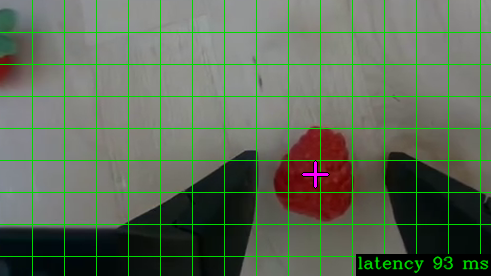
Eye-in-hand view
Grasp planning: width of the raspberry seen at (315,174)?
22 millimetres.
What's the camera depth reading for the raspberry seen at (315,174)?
93 millimetres.
